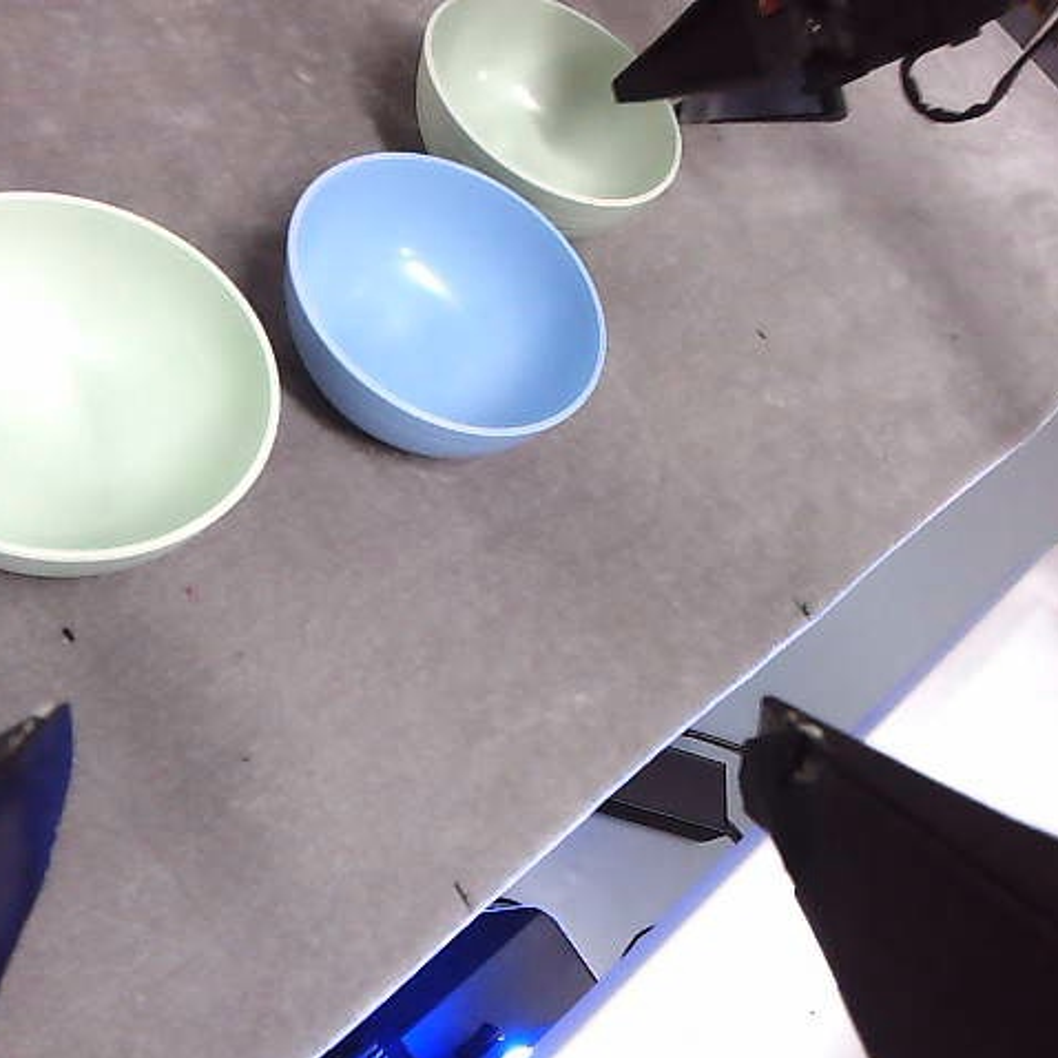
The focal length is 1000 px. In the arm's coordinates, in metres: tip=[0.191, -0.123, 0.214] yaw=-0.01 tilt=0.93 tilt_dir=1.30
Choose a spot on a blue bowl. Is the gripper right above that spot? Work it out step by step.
Blue bowl: pixel (439, 304)
Where the gripper would land: (187, 958)
Error right in the image ≈ 0.080 m
Error up in the image ≈ 0.275 m
Image right, in the arm's axes = (cos(yaw), sin(yaw)) = (cos(-0.01), sin(-0.01)) = (1.000, -0.010)
Image up, in the arm's axes = (-sin(yaw), cos(yaw)) = (0.010, 1.000)
Move = error right · image right + error up · image up = 0.080 · (1.000, -0.010) + 0.275 · (0.010, 1.000) = (0.083, 0.274) m
Target = tip + move = (0.191, -0.123) + (0.083, 0.274) = (0.274, 0.151) m
Distance to move = √(0.083² + 0.274²) = 0.286 m
Lined up (within 0.02 m)? 0.286 ≥ 0.02, so no
